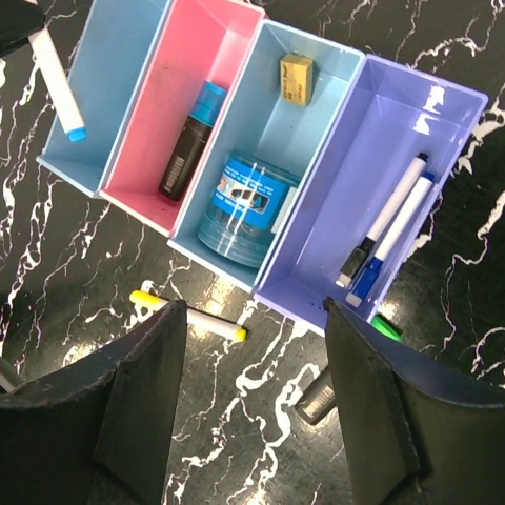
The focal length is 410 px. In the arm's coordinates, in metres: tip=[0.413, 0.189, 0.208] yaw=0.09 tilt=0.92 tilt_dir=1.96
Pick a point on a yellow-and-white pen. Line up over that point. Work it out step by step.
Yellow-and-white pen: pixel (228, 330)
Where the gripper would land: (341, 279)
Offset right in the picture ≈ -0.102 m
Offset up in the picture ≈ -0.048 m
Picture right, in the arm's axes = (cos(yaw), sin(yaw)) = (cos(0.09), sin(0.09)) = (0.996, 0.090)
Picture up, in the arm's axes = (-sin(yaw), cos(yaw)) = (-0.090, 0.996)
Move = offset right · picture right + offset up · picture up = -0.102 · (0.996, 0.090) + (-0.048) · (-0.090, 0.996) = (-0.097, -0.057) m
Goal = tip + move = (0.413, 0.189) + (-0.097, -0.057) = (0.316, 0.132) m
Length of the move = √((-0.097)² + (-0.057)²) = 0.113 m
Lined up before the move (within 0.02 m)? 0.113 ≥ 0.02, so no
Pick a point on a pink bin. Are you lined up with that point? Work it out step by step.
Pink bin: pixel (207, 36)
Where the gripper would land: (341, 279)
Offset right in the picture ≈ -0.104 m
Offset up in the picture ≈ 0.199 m
Picture right, in the arm's axes = (cos(yaw), sin(yaw)) = (cos(0.09), sin(0.09)) = (0.996, 0.090)
Picture up, in the arm's axes = (-sin(yaw), cos(yaw)) = (-0.090, 0.996)
Move = offset right · picture right + offset up · picture up = -0.104 · (0.996, 0.090) + 0.199 · (-0.090, 0.996) = (-0.121, 0.189) m
Goal = tip + move = (0.413, 0.189) + (-0.121, 0.189) = (0.292, 0.378) m
Length of the move = √((-0.121)² + 0.189²) = 0.224 m
Lined up (within 0.02 m)? 0.224 ≥ 0.02, so no
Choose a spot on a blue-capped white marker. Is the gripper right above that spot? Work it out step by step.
Blue-capped white marker: pixel (366, 278)
Where the gripper would land: (341, 279)
Offset right in the picture ≈ 0.019 m
Offset up in the picture ≈ 0.000 m
Picture right, in the arm's axes = (cos(yaw), sin(yaw)) = (cos(0.09), sin(0.09)) = (0.996, 0.090)
Picture up, in the arm's axes = (-sin(yaw), cos(yaw)) = (-0.090, 0.996)
Move = offset right · picture right + offset up · picture up = 0.019 · (0.996, 0.090) + 0.000 · (-0.090, 0.996) = (0.019, 0.002) m
Goal = tip + move = (0.413, 0.189) + (0.019, 0.002) = (0.432, 0.191) m
Length of the move = √(0.019² + 0.002²) = 0.019 m
Lined up (within 0.02 m)? 0.019 < 0.02, so yes
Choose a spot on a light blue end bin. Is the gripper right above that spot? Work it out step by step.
Light blue end bin: pixel (123, 28)
Where the gripper would land: (341, 279)
Offset right in the picture ≈ -0.177 m
Offset up in the picture ≈ 0.215 m
Picture right, in the arm's axes = (cos(yaw), sin(yaw)) = (cos(0.09), sin(0.09)) = (0.996, 0.090)
Picture up, in the arm's axes = (-sin(yaw), cos(yaw)) = (-0.090, 0.996)
Move = offset right · picture right + offset up · picture up = -0.177 · (0.996, 0.090) + 0.215 · (-0.090, 0.996) = (-0.196, 0.198) m
Goal = tip + move = (0.413, 0.189) + (-0.196, 0.198) = (0.217, 0.387) m
Length of the move = √((-0.196)² + 0.198²) = 0.279 m
Lined up (within 0.02 m)? 0.279 ≥ 0.02, so no
